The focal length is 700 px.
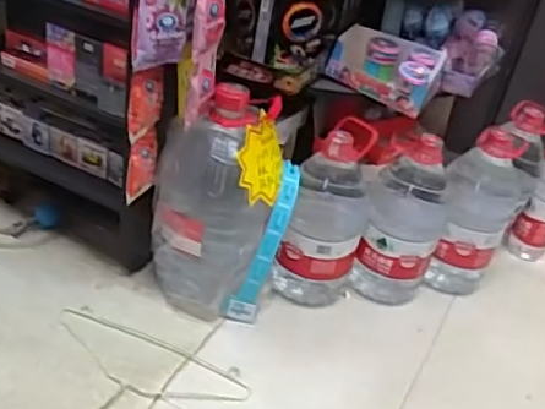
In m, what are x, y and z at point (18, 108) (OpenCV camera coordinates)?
(-0.557, -0.211, 1.509)

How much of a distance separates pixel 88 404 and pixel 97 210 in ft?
1.611

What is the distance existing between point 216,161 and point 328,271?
1.118 ft

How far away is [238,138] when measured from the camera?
1.260m

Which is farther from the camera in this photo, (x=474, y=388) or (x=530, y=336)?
(x=530, y=336)

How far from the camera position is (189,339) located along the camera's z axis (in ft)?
4.351

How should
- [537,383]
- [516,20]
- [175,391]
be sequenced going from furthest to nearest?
[516,20]
[537,383]
[175,391]

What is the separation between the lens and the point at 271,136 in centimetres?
127.9

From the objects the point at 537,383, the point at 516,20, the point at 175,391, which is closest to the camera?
the point at 175,391

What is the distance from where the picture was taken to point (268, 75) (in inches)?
50.50

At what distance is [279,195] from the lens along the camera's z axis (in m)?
1.299

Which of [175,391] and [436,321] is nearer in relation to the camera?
[175,391]

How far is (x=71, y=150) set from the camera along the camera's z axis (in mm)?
1457

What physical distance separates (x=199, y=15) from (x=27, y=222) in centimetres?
70.5

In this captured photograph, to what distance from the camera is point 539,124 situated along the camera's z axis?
153.1 cm

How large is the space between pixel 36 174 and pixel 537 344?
115.3 cm

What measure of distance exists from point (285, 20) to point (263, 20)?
1.81 inches

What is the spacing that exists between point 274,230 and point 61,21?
1.785 feet

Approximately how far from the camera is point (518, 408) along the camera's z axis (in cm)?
131.3

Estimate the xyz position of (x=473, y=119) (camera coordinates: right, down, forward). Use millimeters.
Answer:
(465, -197, 1631)

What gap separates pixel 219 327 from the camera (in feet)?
4.464

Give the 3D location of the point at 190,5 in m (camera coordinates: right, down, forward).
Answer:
(-0.132, -0.319, 1.111)
